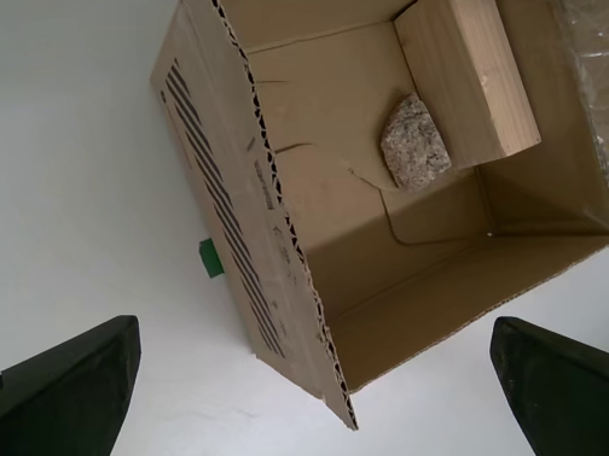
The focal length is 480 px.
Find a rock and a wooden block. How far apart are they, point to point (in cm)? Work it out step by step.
Rock: pixel (412, 145), depth ≈ 34.0 cm
Wooden block: pixel (456, 46), depth ≈ 31.8 cm
Offset in the image plane ≈ 6.7 cm
Depth offset = 34.0 − 31.8 = 2.2 cm
Straight-line distance = √(offset in the image plane² + depth offset²) = √(6.7² + 2.2²) = 7.1 cm
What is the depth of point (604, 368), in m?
0.077
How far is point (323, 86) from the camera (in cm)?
34.0
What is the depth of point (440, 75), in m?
0.340
